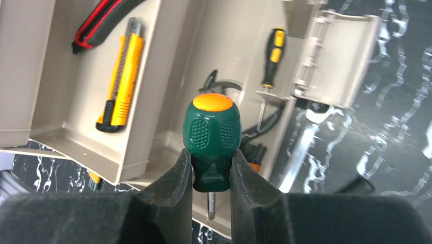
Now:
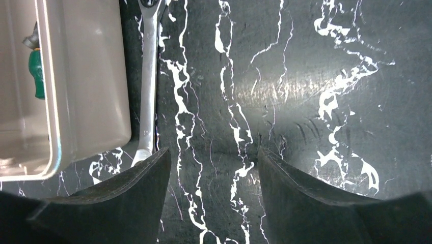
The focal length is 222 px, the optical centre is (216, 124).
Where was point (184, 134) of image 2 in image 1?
hidden
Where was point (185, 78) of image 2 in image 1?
[320, 176]
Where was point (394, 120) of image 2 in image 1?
out of view
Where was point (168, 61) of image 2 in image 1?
[312, 157]
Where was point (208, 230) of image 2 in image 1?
out of view
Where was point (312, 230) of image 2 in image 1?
on the gripper
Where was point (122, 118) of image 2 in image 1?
hidden
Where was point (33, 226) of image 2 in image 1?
on the gripper
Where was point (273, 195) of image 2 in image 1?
on the gripper
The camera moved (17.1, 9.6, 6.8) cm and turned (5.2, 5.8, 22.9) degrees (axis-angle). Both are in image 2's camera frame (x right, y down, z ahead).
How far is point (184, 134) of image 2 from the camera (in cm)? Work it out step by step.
Match in image 1: hidden, so can't triangulate
Depth: about 25.0 cm
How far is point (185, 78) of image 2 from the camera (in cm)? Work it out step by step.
Match in image 1: (320, 176)
Lens distortion: small
Without the rotation = (320, 176) rotated by (-5.2, -5.8, -22.9) degrees = (311, 155)
Disparity in x = 311 - 185 = 126 px
Pixels from centre = 311 - 216 = 95 px
Depth = (focal length * move right - pixels from centre * move ahead) / disparity = (222 * 17.1 - 95 * 6.8) / 126 = (3796.2 - 646) / 126 = 3150.2 / 126 = 25.0 cm
